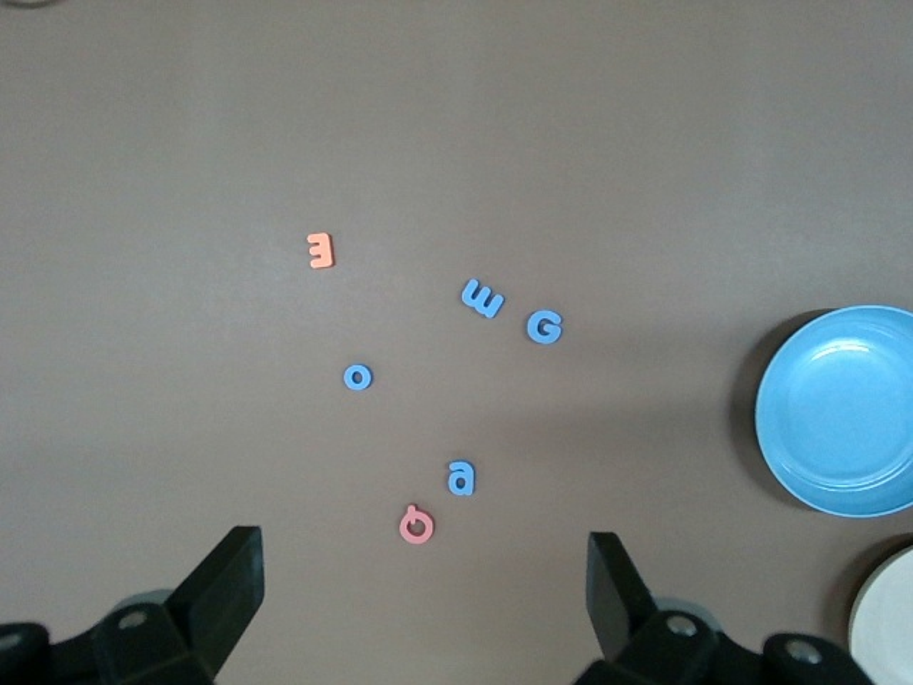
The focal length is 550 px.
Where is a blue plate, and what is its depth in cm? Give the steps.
Pixel: (835, 393)
Edges: (834, 311), (834, 513)
Size in the image = 513 − 311 = 202 px
Actual size ≈ 19.0 cm
Distance = focal length × actual size ÷ size in the image = 550 × 19.0 ÷ 202 = 51.7 cm
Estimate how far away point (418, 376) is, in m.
0.537
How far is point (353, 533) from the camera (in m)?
0.550
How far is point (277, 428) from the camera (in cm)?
54.3
